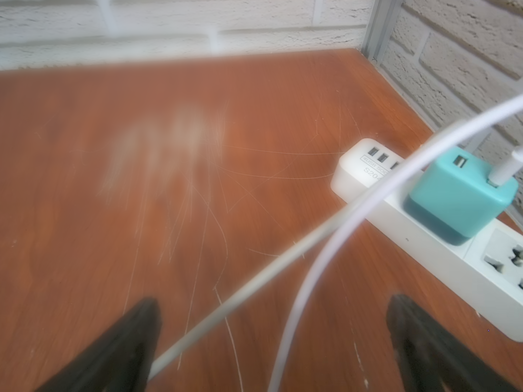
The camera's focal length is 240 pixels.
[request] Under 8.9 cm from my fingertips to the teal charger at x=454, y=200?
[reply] No.
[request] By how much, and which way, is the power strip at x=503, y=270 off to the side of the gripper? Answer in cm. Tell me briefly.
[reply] Looks like 15 cm right.
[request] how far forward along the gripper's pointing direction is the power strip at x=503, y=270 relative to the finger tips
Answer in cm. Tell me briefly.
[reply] Estimated 5 cm.
